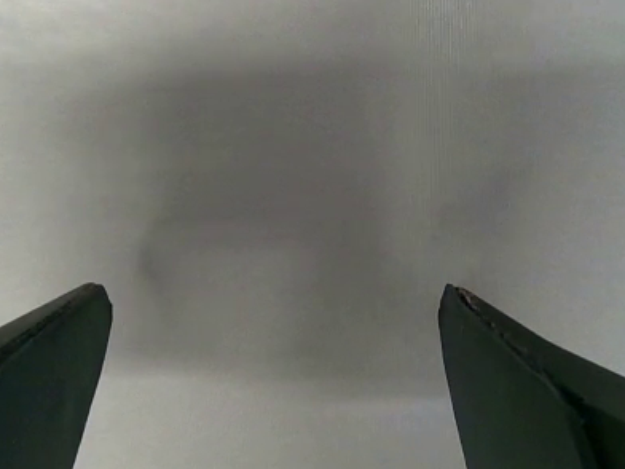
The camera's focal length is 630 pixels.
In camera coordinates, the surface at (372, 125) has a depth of 14.8 cm.
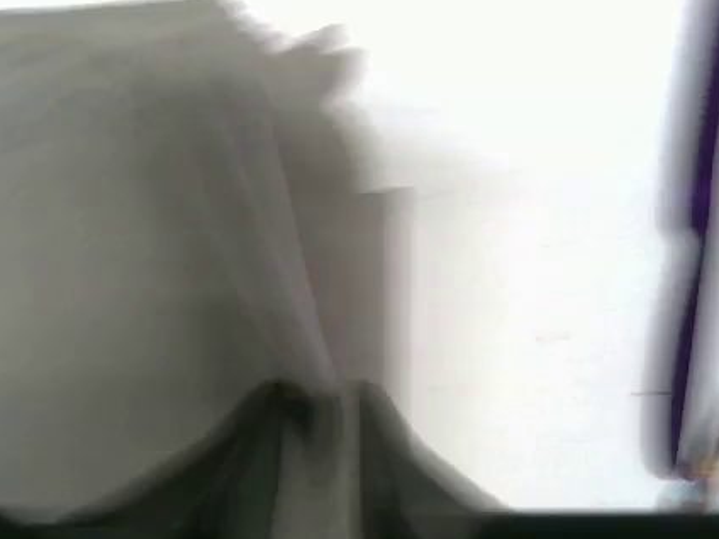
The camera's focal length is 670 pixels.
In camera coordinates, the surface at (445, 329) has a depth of 21.5 cm.
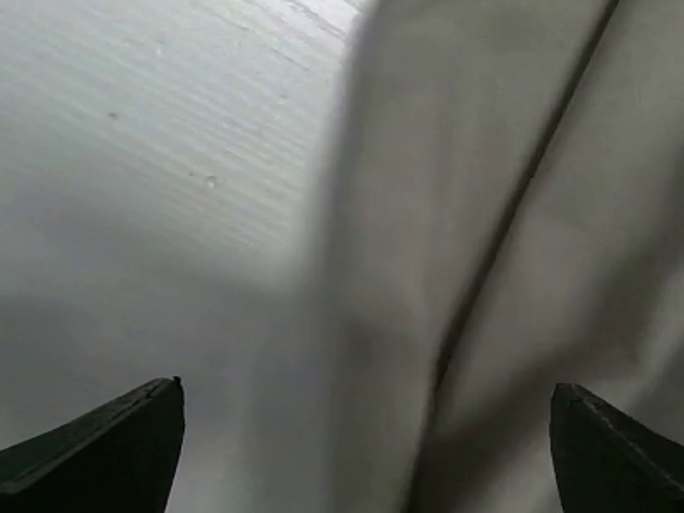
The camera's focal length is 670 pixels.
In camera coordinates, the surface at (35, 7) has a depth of 19.7 cm.
